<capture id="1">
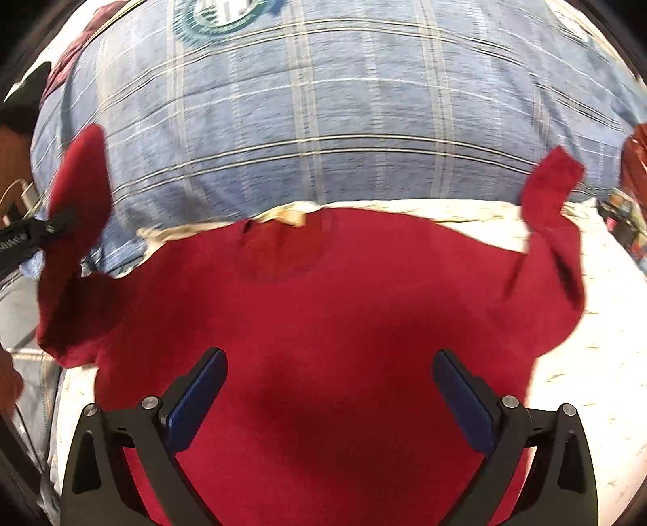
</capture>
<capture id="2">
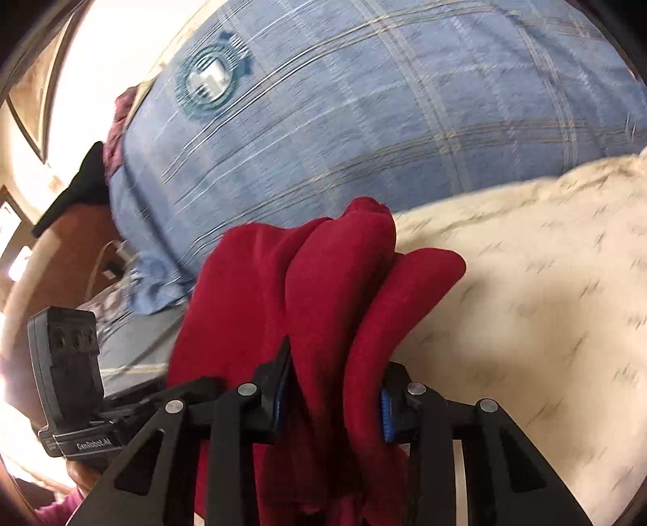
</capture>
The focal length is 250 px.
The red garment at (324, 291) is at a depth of 10.7 centimetres.
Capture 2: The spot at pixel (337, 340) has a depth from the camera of 9.6 centimetres.
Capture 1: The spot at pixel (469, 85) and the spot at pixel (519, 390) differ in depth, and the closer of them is the spot at pixel (519, 390).
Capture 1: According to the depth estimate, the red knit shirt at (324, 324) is 16.9 centimetres from the camera.
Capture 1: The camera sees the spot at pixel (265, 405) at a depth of 14.1 centimetres.
